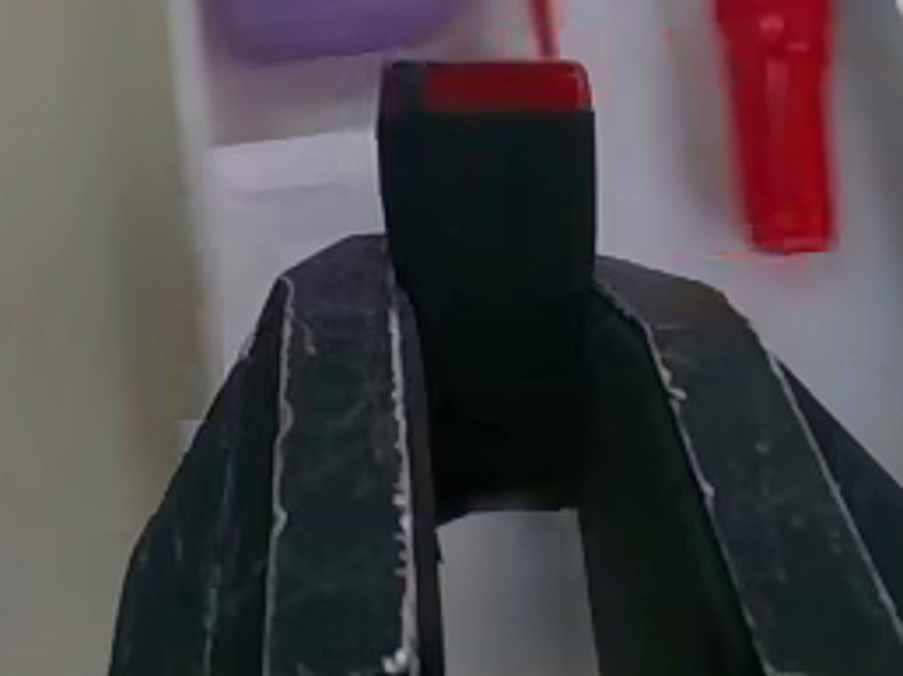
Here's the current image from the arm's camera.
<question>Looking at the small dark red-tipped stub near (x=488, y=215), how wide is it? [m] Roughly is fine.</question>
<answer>0.01 metres</answer>
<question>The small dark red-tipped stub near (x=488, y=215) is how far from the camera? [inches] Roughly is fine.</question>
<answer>3 inches</answer>
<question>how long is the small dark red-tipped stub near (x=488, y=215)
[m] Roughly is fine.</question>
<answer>0.03 metres</answer>
